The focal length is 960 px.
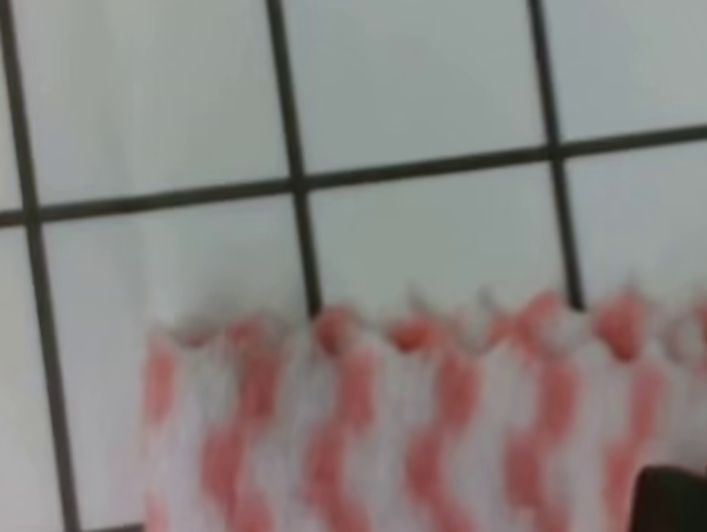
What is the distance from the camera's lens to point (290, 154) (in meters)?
0.16

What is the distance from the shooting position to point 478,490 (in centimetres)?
15.0

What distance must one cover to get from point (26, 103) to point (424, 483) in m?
0.09

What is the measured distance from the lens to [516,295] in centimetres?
16.0

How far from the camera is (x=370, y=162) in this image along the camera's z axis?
0.16 metres

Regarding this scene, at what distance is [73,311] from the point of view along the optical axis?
0.502 feet

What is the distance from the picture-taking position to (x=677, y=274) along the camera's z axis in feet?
0.53

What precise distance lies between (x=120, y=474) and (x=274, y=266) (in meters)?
0.04

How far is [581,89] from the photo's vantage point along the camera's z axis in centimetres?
16.2

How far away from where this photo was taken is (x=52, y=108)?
154mm

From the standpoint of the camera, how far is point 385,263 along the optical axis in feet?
0.52

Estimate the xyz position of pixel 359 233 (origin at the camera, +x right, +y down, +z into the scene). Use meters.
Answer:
(0.001, -0.005, 0.158)

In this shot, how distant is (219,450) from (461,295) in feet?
0.15

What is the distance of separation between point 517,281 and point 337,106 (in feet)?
0.14

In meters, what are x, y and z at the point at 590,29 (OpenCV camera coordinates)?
(0.039, -0.039, 0.163)

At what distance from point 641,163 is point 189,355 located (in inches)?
3.17

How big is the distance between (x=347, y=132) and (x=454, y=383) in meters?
0.04

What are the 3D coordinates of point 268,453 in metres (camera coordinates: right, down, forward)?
(-0.013, 0.028, 0.144)
